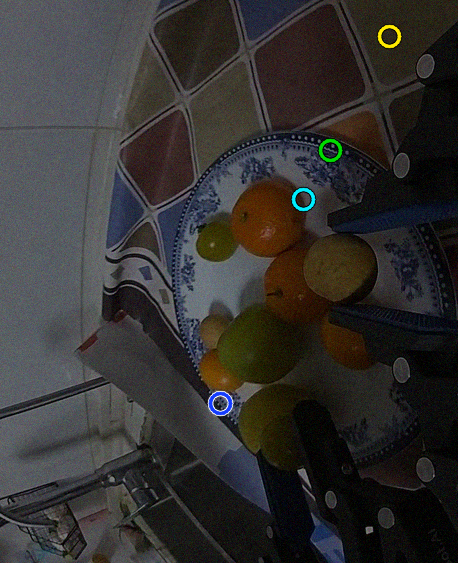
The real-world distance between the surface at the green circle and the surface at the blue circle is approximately eight inches.
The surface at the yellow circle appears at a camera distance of five inches.
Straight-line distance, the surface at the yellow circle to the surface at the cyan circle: four inches.
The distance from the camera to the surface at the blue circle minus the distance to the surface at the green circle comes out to four inches.
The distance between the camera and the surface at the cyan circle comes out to seven inches.
